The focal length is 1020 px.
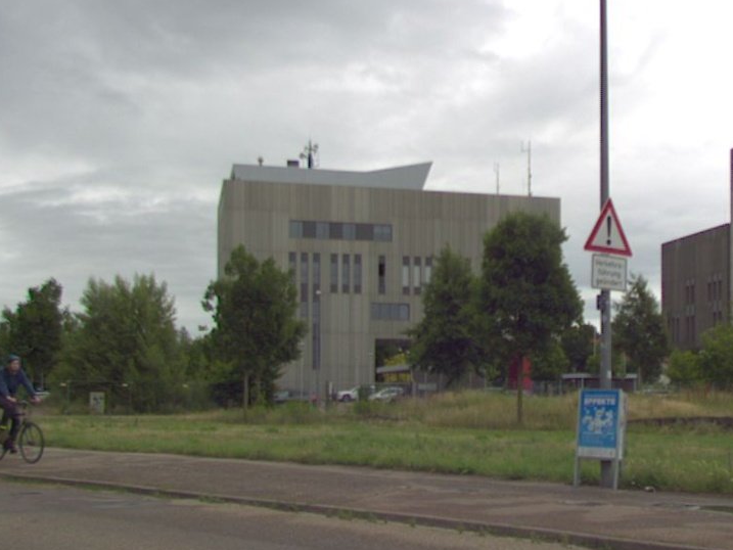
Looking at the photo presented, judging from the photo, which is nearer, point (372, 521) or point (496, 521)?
point (496, 521)

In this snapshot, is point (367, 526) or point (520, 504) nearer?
point (367, 526)

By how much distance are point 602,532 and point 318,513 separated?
11.9ft

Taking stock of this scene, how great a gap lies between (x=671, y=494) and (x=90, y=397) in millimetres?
56518

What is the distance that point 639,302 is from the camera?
56.9 m

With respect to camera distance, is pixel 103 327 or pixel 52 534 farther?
pixel 103 327

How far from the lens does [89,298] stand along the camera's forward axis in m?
66.4

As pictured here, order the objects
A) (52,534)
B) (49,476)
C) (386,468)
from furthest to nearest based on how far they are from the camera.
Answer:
(49,476) → (386,468) → (52,534)

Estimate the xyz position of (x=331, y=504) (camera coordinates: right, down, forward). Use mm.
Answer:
(-395, 2630, 11927)

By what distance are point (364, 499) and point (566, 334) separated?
72.6 feet

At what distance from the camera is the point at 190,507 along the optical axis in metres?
12.6

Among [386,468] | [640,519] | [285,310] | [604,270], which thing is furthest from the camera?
[285,310]

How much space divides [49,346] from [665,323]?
32.0 m

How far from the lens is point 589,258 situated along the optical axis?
1284 centimetres

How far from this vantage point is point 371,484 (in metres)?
14.5

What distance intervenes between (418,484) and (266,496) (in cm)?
244

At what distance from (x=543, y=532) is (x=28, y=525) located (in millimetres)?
5595

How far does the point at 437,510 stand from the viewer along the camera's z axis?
10.9 m

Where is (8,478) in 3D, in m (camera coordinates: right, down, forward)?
(-5.78, 3.25, 16.93)

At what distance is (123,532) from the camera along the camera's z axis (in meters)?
10.2

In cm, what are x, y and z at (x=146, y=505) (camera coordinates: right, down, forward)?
(-280, 289, 1321)

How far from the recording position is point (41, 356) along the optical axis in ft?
159

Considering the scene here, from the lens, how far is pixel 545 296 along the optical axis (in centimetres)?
3195
